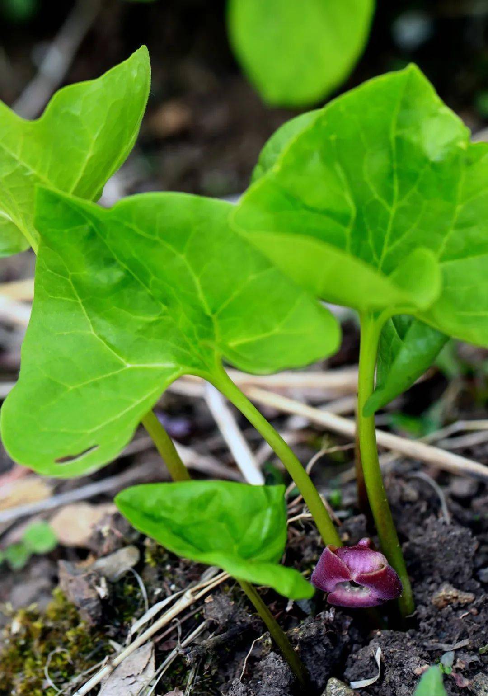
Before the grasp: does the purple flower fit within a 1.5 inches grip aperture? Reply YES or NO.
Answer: YES
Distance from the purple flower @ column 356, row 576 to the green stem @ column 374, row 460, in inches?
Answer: 1.1 inches
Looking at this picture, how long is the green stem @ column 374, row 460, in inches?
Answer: 2.8 inches
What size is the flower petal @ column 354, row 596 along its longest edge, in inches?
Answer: 0.5 inches
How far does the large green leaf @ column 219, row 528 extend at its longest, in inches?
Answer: 1.8 inches
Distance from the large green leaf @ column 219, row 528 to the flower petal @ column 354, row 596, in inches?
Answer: 1.6 inches
